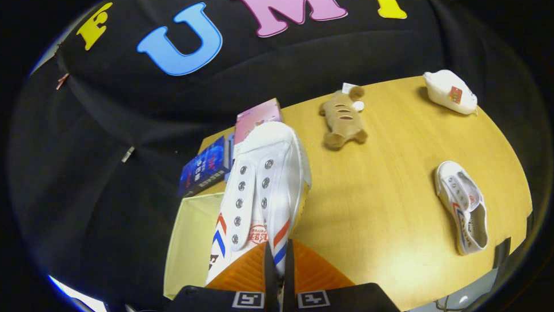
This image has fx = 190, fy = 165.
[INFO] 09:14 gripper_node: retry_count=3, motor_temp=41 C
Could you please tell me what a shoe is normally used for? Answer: Protecting the foot while walking.
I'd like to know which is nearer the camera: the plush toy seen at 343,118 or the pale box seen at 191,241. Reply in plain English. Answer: From the camera's viewpoint, the closer of the plush toy seen at 343,118 and the pale box seen at 191,241 is the pale box.
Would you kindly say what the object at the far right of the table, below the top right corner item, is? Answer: It is a white canvas shoe.
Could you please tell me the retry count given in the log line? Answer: The retry count in the log line is 3.
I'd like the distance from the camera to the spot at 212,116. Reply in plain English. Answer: The distance between the camera and the spot at 212,116 comes out to 82.3 cm.
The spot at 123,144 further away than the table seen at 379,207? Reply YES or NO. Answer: YES
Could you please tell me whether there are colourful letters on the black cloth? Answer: Yes, there are colourful letters on the black cloth.
